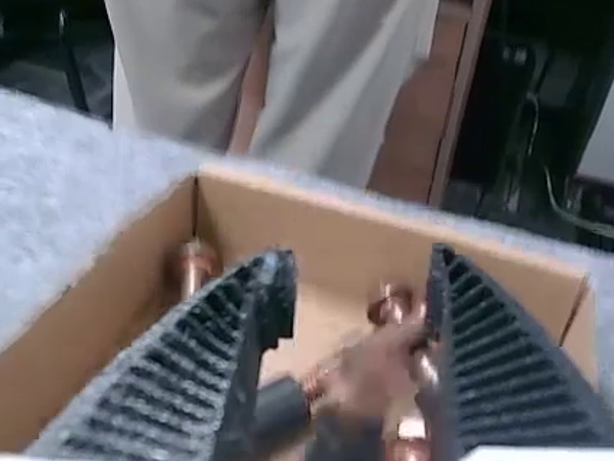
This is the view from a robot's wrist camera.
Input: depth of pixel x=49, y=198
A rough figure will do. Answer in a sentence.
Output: The distance between the lens and pixel x=49, y=198 is 30 centimetres.
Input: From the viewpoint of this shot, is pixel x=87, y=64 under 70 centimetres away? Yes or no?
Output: No
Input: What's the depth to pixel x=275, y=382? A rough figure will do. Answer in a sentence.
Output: Along the camera's viewing axis, pixel x=275, y=382 is 21 centimetres out.
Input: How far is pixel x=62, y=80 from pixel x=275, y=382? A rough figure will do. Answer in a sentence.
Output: From pixel x=62, y=80 to pixel x=275, y=382 it is 149 centimetres.
